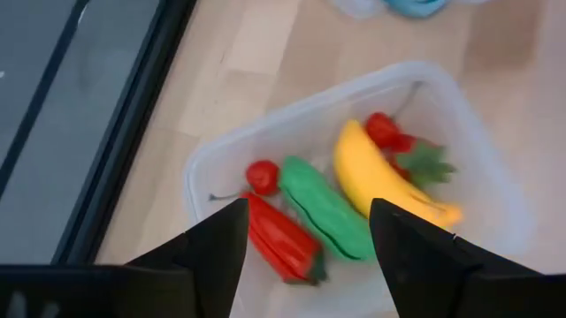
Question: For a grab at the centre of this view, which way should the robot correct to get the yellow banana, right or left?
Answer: Right

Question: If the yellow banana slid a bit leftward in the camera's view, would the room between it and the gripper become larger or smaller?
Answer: Smaller

